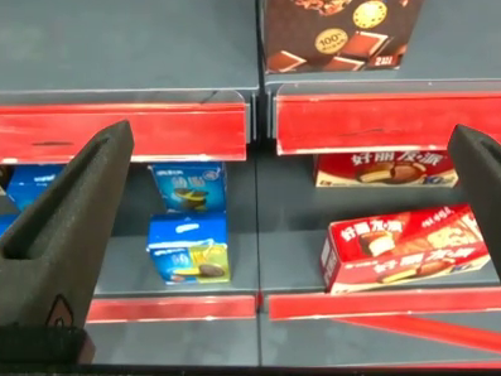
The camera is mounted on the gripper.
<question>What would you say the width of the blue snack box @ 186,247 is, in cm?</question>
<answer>~9.5 cm.</answer>
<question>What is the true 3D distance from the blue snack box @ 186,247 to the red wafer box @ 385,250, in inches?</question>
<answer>~9.5 in.</answer>
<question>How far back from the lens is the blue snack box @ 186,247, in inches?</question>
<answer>~19.4 in.</answer>
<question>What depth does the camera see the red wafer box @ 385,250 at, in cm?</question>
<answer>~50.1 cm.</answer>
